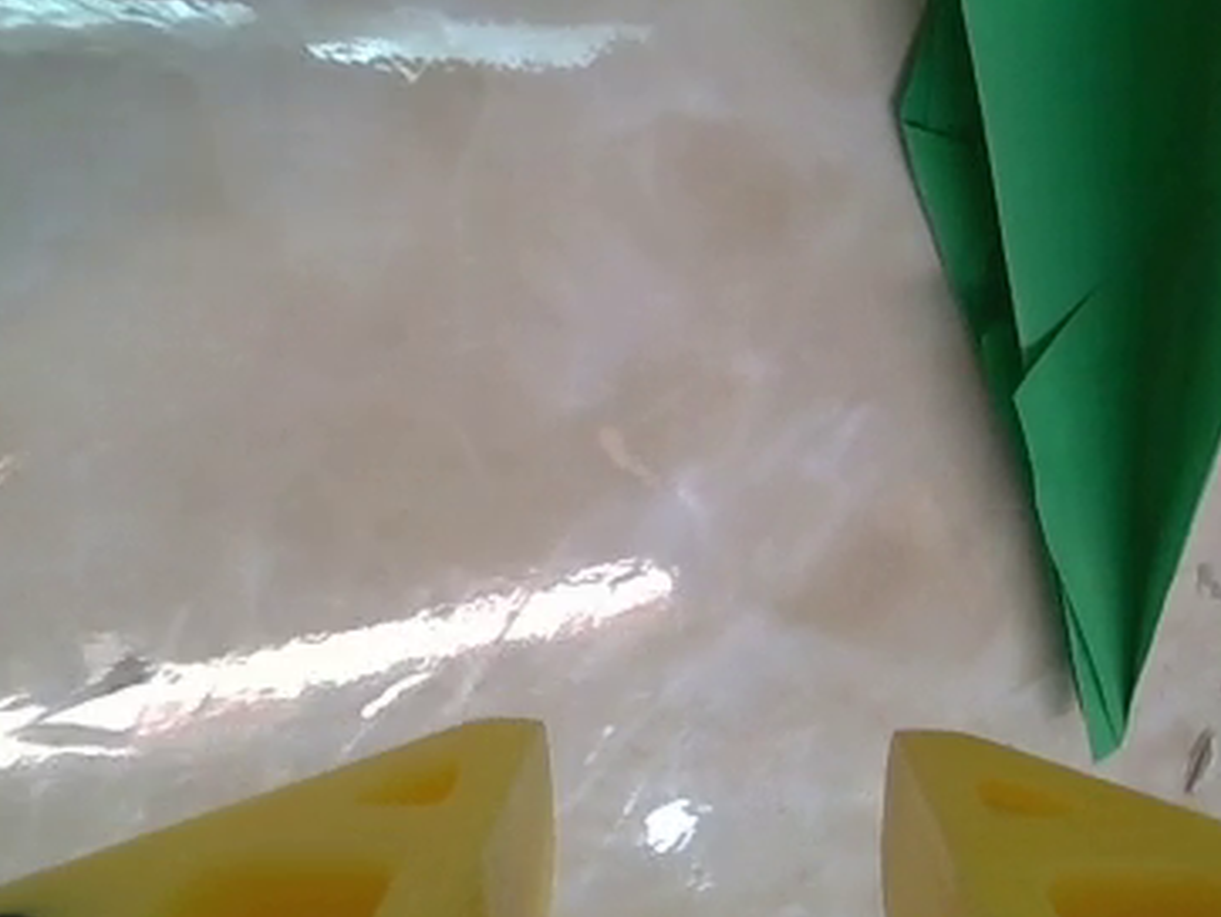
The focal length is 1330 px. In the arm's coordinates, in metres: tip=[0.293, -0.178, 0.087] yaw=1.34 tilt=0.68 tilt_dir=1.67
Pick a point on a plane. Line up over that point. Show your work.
Plane: at (1138, 58)
Where the gripper would land: (333, 482)
Error right in the image ≈ 0.122 m
Error up in the image ≈ 0.043 m
Image right, in the arm's axes = (cos(yaw), sin(yaw)) = (cos(1.34), sin(1.34)) = (0.229, 0.973)
Image up, in the arm's axes = (-sin(yaw), cos(yaw)) = (-0.973, 0.229)
Move = error right · image right + error up · image up = 0.122 · (0.229, 0.973) + 0.043 · (-0.973, 0.229) = (-0.014, 0.129) m
Goal = tip + move = (0.293, -0.178) + (-0.014, 0.129) = (0.279, -0.049) m
Length of the move = √((-0.014)² + 0.129²) = 0.130 m
Lined up before the move (within 0.02 m)? 0.130 ≥ 0.02, so no
